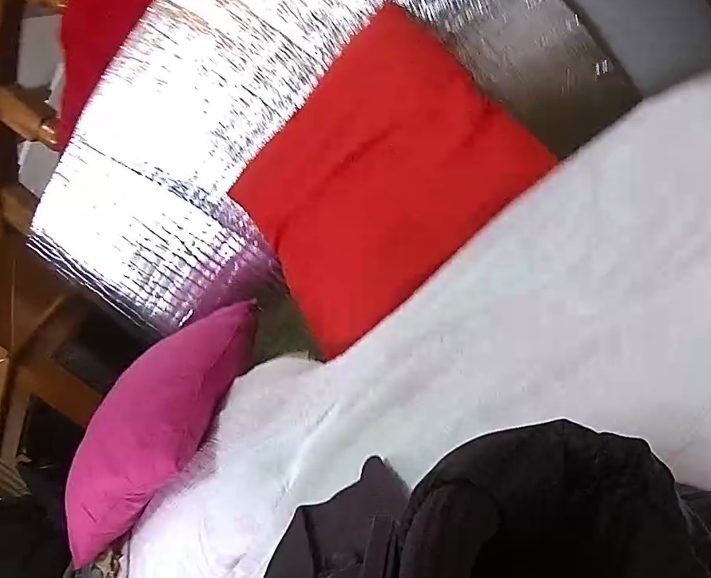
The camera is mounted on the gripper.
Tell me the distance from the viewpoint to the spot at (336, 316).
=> 641 mm
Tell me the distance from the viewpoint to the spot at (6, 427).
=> 881 mm
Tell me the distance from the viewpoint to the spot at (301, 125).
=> 721 mm
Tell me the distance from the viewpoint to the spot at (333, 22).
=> 686 mm
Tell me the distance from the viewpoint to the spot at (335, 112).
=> 679 mm
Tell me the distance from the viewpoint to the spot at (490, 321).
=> 348 mm
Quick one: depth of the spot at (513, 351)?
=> 299 mm
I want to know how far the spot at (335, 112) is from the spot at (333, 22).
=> 162 mm
